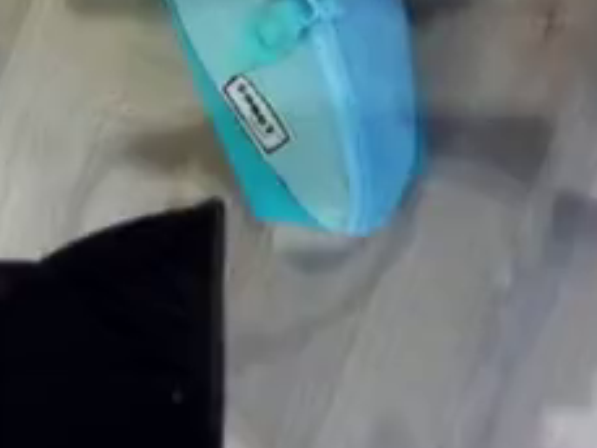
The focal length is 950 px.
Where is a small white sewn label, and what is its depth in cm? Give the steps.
Position in the image: (262, 121)
Edge pixels: (230, 79), (280, 146)
Span in pixels = √((280 − 230)² + (146 − 79)²) = 84 px
Real span ≈ 3.1 cm
Depth = focal length × real span / span in pixels = 950 × 3.1 / 84 = 35.1 cm
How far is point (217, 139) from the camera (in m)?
0.403
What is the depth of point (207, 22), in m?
0.344
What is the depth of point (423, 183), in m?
0.394
